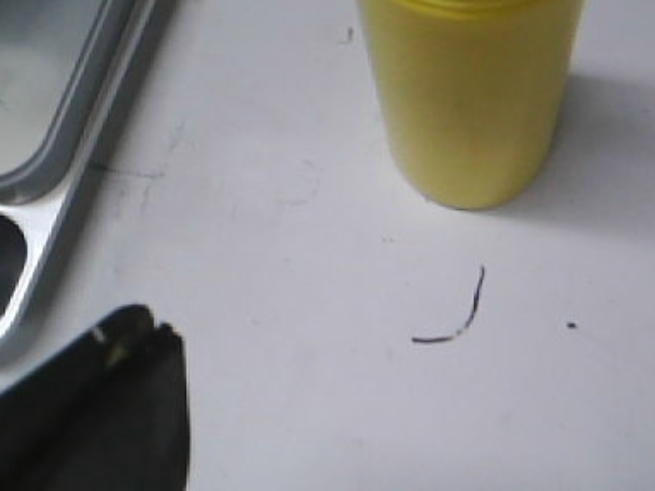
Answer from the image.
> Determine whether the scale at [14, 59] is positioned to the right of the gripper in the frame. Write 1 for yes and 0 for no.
0
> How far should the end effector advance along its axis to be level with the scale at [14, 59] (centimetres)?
19.6cm.
